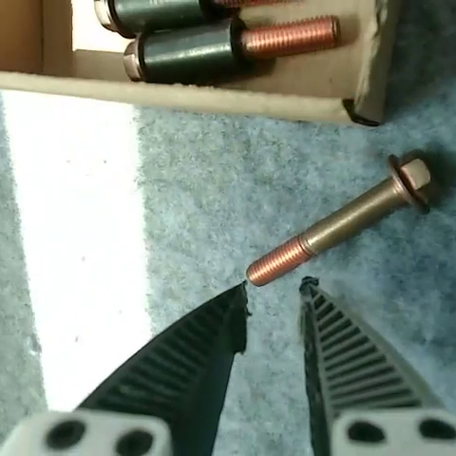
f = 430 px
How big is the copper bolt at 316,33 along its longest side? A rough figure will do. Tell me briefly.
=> 3 cm.
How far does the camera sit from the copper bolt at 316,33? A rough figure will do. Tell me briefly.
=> Maybe 13 cm.
